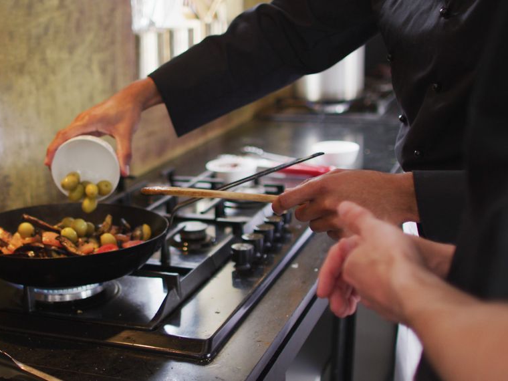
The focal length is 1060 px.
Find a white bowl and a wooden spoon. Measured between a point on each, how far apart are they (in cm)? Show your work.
White bowl: pixel (85, 162), depth: about 163.5 cm
Wooden spoon: pixel (208, 193), depth: about 149.2 cm
Gap in the image plane: about 19.0 cm
Depth gap = 163.5 - 149.2 = 14.3 cm
Distance = sqrt(gap in the image plane^2 + depth gap^2) = sqrt(19.0^2 + 14.3^2) = 23.8 cm
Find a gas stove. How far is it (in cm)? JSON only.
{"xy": [160, 289], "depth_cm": 152.6}
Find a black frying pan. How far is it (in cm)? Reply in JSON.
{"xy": [67, 264], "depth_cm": 137.1}
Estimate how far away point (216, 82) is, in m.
1.732
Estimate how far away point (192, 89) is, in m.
1.725
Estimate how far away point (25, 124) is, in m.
1.860
